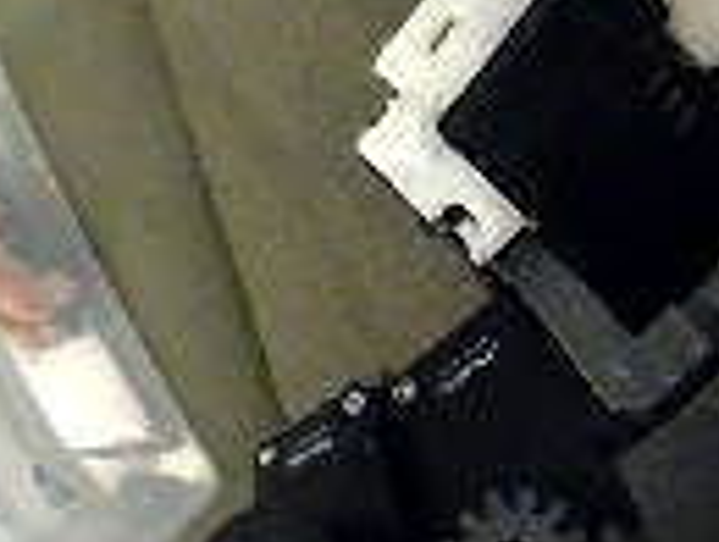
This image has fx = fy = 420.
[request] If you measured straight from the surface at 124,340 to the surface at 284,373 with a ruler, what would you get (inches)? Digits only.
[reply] 4.3
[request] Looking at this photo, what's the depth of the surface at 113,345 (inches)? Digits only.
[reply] 9.3
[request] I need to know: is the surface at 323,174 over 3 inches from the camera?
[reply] yes
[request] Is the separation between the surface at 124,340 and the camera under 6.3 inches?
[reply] no
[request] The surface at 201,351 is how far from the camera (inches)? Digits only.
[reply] 9.8
